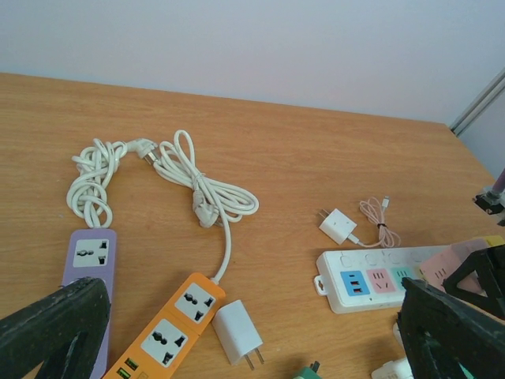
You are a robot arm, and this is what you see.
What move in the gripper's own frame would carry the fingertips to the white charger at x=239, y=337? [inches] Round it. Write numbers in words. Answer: Left: one inch / down: eight inches / forward: five inches.
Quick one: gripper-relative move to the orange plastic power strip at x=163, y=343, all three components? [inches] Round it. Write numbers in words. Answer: Left: three inches / down: eight inches / forward: five inches.
